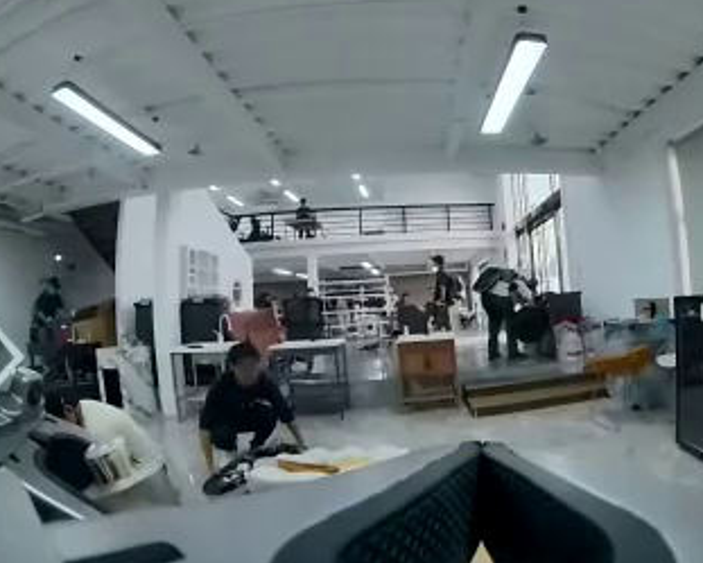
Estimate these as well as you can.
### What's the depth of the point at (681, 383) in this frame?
about 1.455 metres

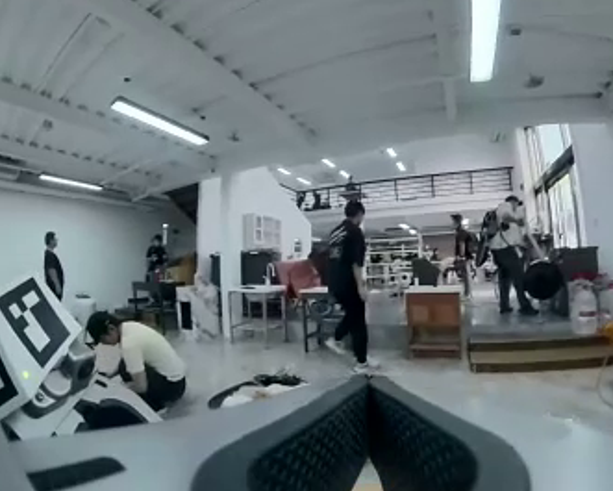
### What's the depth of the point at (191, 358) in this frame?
about 3.465 metres

